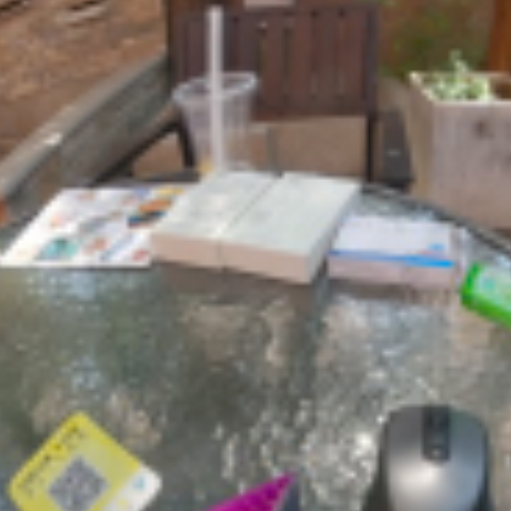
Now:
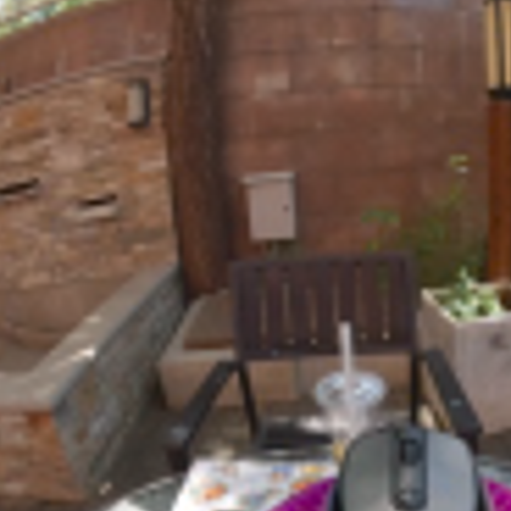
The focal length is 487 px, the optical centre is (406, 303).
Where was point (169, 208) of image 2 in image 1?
[160, 0]
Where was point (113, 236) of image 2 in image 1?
[102, 33]
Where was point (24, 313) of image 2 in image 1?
[12, 124]
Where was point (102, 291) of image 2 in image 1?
[88, 89]
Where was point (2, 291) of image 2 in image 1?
out of view
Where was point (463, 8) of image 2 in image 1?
out of view
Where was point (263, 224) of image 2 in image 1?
hidden
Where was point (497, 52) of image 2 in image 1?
out of view
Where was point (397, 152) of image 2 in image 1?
out of view
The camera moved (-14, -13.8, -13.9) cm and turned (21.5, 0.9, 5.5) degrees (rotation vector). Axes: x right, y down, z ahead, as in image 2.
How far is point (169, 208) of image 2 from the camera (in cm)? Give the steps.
In image 1: (160, 0)
Lens distortion: too large to triangulate
Estimated depth ≈ 290.9 cm
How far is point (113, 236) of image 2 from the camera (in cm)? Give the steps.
In image 1: (102, 33)
Lens distortion: too large to triangulate
Estimated depth ≈ 287.5 cm
